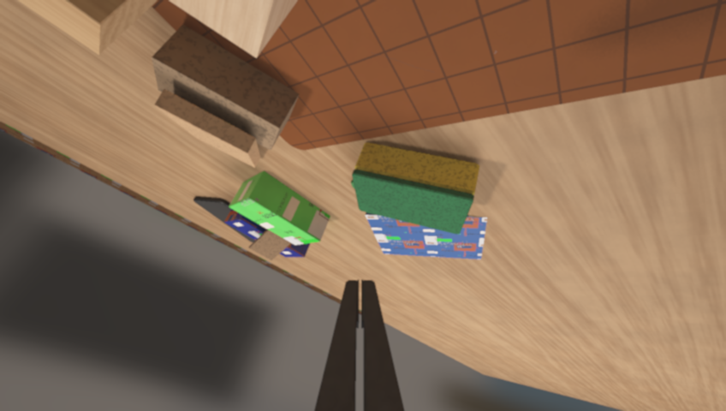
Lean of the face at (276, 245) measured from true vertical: 48 deg
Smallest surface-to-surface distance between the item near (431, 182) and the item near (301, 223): 114 mm
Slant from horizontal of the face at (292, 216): 90 deg
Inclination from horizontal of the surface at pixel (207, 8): 0 deg
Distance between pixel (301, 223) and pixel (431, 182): 198 mm
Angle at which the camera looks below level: 27 deg
